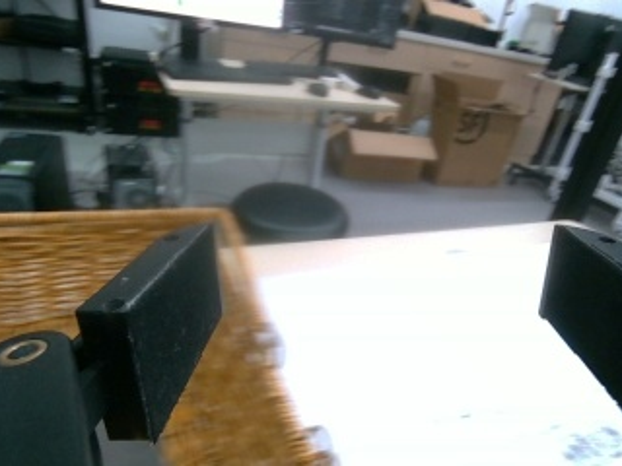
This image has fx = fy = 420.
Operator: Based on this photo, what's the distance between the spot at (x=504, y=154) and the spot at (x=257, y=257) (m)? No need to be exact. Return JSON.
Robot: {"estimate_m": 2.6}
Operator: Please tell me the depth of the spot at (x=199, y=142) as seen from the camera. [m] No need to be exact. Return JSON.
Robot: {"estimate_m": 1.7}
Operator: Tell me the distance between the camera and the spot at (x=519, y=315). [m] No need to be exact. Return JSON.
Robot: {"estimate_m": 0.4}
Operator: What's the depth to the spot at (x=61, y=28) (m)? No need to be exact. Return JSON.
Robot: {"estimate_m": 2.4}
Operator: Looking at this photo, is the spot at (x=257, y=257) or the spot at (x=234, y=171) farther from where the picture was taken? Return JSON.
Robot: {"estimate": "spot at (x=234, y=171)"}
